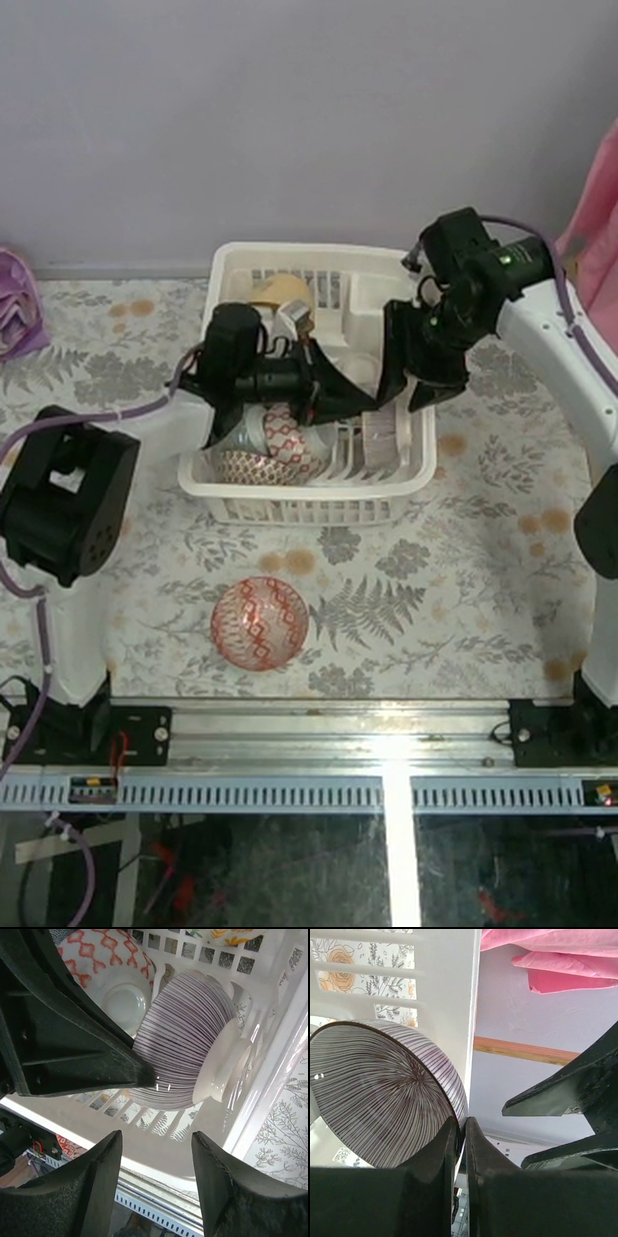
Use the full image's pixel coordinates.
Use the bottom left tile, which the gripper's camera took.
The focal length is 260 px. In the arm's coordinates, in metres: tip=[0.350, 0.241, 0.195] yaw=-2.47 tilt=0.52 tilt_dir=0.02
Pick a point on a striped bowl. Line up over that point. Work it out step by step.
Striped bowl: at (186, 1053)
Going straight down, the gripper lands at: (174, 1094)
Error right in the picture ≈ 0.005 m
Error up in the picture ≈ 0.029 m
Picture right, in the arm's axes = (cos(yaw), sin(yaw)) = (cos(-2.47), sin(-2.47)) = (-0.783, -0.622)
Picture up, in the arm's axes = (-sin(yaw), cos(yaw)) = (0.622, -0.783)
Move = error right × picture right + error up × picture up = 0.005 × (-0.783, -0.622) + 0.029 × (0.622, -0.783) = (0.014, -0.026) m
New position = tip + move = (0.350, 0.241) + (0.014, -0.026) = (0.364, 0.215) m
Length of the move = √(0.014² + (-0.026)²) = 0.030 m
Lined up before moving (within 0.02 m)? 0.030 ≥ 0.02, so no
